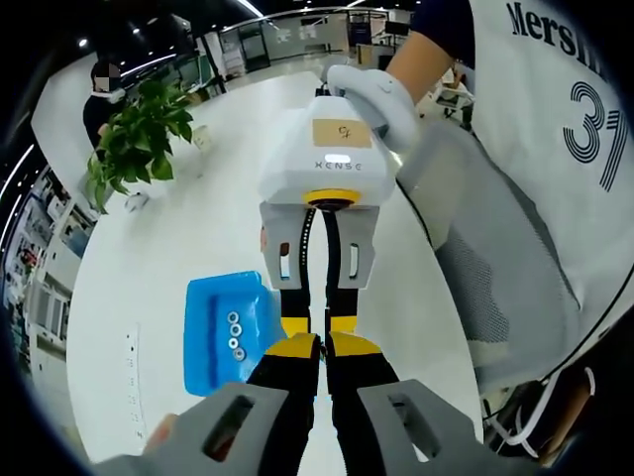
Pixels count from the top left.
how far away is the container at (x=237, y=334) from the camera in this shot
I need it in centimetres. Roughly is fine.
26
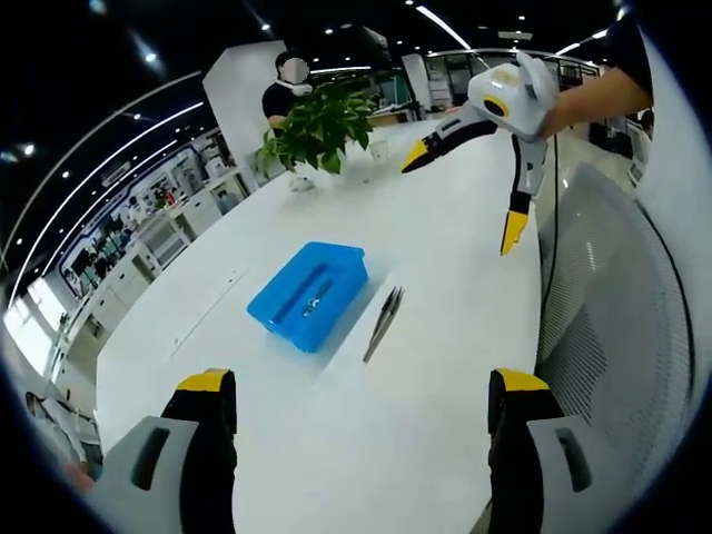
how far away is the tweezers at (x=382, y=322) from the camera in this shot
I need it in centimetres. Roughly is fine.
30
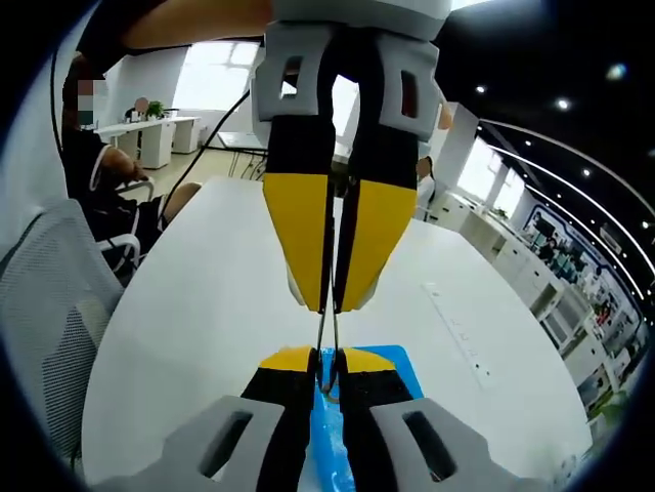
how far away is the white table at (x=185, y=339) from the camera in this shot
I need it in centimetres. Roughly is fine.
20
